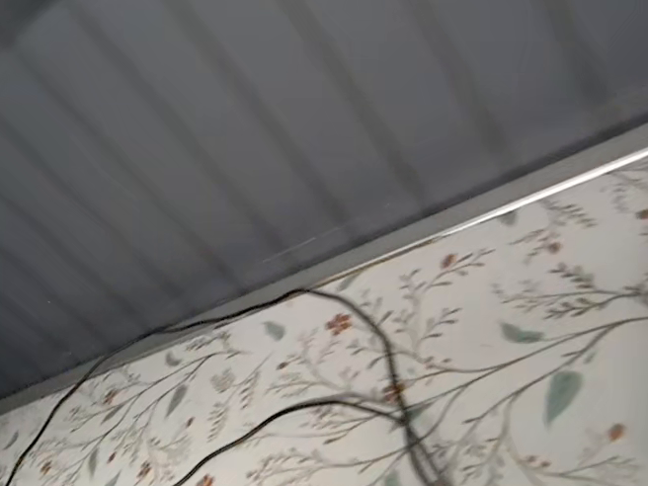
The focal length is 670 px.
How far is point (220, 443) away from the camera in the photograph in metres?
0.488

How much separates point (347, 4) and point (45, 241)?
317 millimetres

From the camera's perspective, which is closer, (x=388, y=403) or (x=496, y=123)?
(x=388, y=403)

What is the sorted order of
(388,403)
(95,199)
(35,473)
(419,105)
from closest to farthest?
(388,403) → (419,105) → (95,199) → (35,473)

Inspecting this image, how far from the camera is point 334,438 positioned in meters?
0.441

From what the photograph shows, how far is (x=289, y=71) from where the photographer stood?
1.558 feet

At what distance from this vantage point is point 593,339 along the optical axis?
1.328 ft

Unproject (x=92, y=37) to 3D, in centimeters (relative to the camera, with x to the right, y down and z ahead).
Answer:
(-15.8, -13.3, 45.0)

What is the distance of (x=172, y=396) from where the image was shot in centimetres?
55.1

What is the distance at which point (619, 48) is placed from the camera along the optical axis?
478 millimetres

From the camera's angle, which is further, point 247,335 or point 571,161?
point 247,335

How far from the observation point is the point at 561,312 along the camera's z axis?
1.391ft

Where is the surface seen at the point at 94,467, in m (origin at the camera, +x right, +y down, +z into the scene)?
(-0.198, 0.185, 0.546)

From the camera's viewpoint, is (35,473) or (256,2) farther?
(35,473)

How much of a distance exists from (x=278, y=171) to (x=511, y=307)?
0.186 meters

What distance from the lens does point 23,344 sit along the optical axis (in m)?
0.684

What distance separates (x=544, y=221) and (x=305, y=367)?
16.7cm

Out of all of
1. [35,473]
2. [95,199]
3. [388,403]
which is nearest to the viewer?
[388,403]

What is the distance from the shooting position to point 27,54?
1.492 feet

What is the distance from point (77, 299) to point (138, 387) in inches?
4.59

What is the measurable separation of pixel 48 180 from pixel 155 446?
228 mm

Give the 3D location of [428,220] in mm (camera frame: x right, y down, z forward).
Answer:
(66, -12, 538)

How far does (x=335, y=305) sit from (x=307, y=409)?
82 mm
